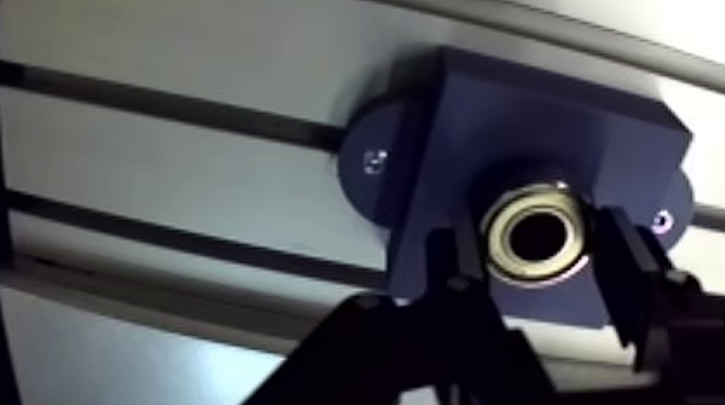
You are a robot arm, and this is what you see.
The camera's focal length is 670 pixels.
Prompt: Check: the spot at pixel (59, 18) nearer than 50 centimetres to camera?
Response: yes

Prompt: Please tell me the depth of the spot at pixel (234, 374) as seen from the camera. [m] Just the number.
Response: 0.243

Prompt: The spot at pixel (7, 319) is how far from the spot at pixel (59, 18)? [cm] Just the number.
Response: 12.2

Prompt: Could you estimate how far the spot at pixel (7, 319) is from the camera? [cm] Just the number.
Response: 23.5

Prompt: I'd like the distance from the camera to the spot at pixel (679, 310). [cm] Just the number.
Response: 11.8

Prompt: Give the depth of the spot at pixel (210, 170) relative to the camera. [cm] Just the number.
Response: 21.4

